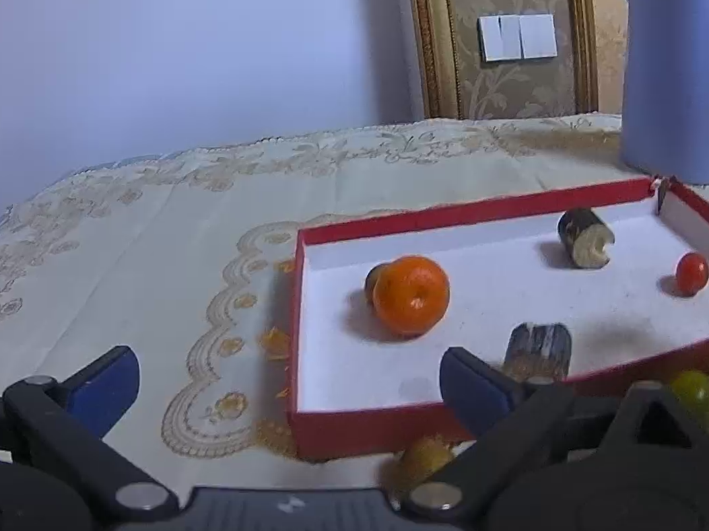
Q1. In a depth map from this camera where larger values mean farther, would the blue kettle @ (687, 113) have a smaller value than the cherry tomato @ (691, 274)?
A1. no

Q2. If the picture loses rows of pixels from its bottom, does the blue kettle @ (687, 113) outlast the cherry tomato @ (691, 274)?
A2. yes

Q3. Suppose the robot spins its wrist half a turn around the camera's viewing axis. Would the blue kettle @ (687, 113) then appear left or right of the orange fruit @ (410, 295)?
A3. left

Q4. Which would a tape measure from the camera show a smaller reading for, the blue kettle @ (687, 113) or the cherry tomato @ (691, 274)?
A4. the cherry tomato

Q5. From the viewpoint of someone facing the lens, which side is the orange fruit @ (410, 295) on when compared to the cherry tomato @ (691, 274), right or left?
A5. right

